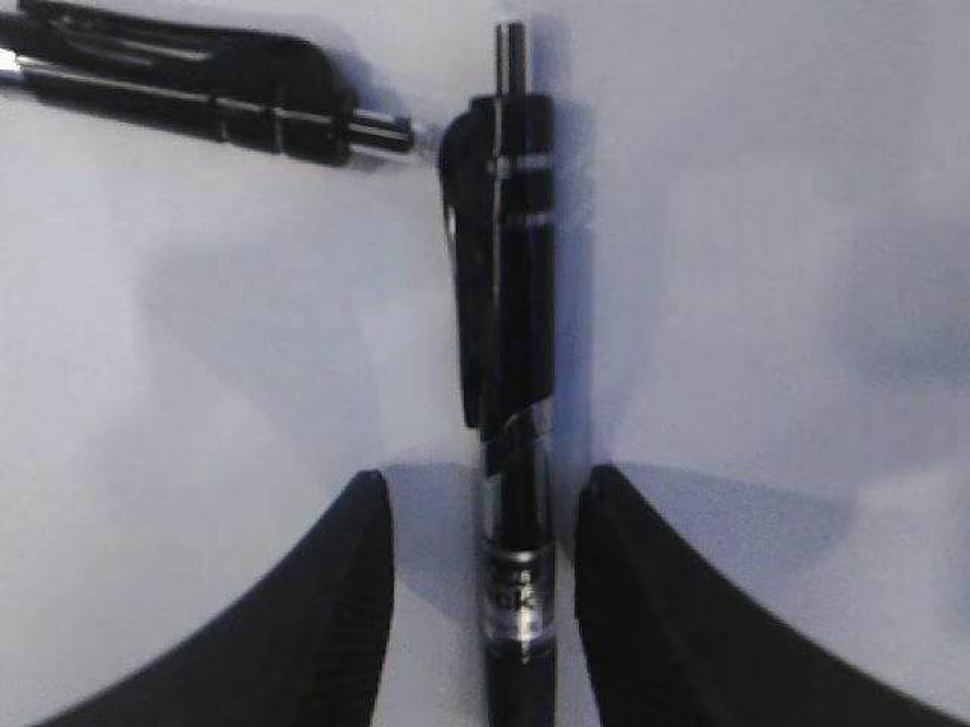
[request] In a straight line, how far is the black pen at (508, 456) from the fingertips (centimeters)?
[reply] 1.2
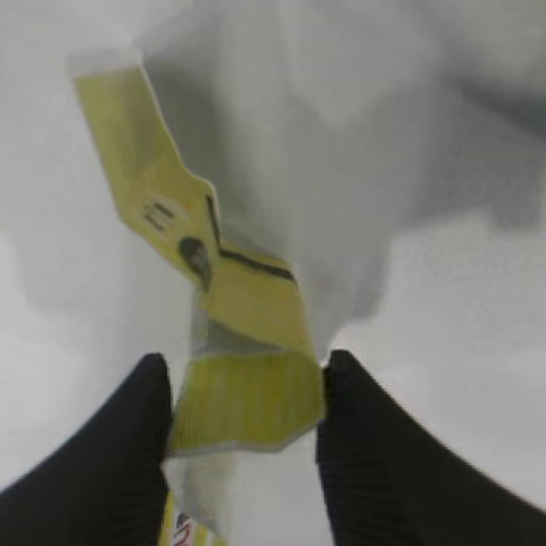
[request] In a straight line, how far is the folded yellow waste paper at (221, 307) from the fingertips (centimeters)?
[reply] 1.6
